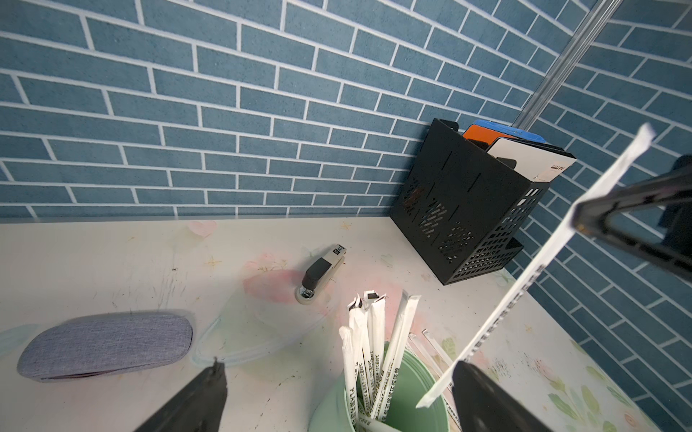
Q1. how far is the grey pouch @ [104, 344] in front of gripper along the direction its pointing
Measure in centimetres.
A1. roughly 14.4 centimetres

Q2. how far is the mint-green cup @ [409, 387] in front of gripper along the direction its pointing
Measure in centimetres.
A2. roughly 8.9 centimetres

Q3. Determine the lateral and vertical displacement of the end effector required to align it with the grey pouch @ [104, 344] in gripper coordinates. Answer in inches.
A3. left: 11.2 inches / down: 6.3 inches

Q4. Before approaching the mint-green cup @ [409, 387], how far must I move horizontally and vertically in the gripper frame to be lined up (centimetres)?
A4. right: 7.2 centimetres / down: 15.4 centimetres

